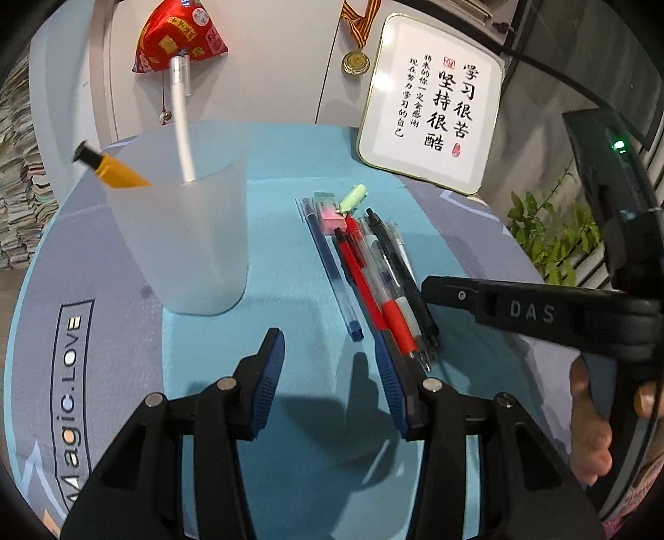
Q1. Judging from the image, how far is the white pen at (180,121) from the frosted plastic cup at (182,224)? I need it in meters. No need to be exact. Leave out the unit.
A1. 0.07

Q2. What distance is the teal mat at (282,258) from the camera at? I need it in meters. No need to be exact. Leave out the unit.
A2. 0.18

Q3. From the camera's point of view, is the framed calligraphy board at (431,108) or the white pen at (180,121) farther away?
A3. framed calligraphy board

Q4. Please compute the straight-line distance between the pink eraser at (332,219) and the framed calligraphy board at (431,108). I need it in meters. No need to be exact. Leave out the unit.
A4. 0.22

Q5. please estimate depth for the surface at (500,403)
I need it in meters. No need to be exact. Leave out the unit.
A5. 0.06

Q6. How much distance lies between the surface at (352,473) and the medal at (355,62), point to point? I need it in meters. No need to be exact. Leave out the unit.
A6. 0.66

Q7. How far is the pink eraser at (332,219) from me, looking through this camera? I need it in meters. No need to be exact. Leave out the unit.
A7. 0.21

